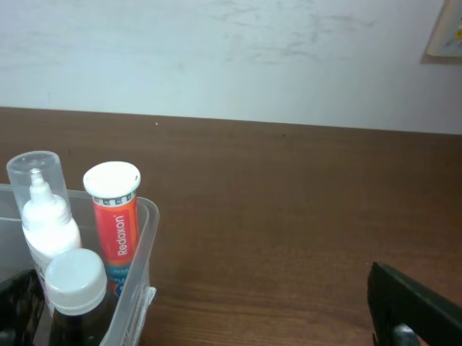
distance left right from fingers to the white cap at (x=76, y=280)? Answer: About 5.9 cm to the left.
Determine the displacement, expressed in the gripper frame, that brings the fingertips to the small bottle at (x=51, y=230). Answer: You'd move 8.8 cm to the left, 4.2 cm down and 8.8 cm forward.
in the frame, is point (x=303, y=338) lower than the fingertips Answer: Yes.
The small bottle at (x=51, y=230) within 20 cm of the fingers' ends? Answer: yes
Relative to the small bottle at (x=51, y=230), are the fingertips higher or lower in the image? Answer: In the image, the fingertips appear lower than the small bottle at (x=51, y=230).
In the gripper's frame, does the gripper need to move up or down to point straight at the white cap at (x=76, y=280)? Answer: For pointing at the white cap at (x=76, y=280), the required vertical shift in the gripper's own frame is down.
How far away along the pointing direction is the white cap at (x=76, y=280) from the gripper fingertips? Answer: Still 4.8 cm.
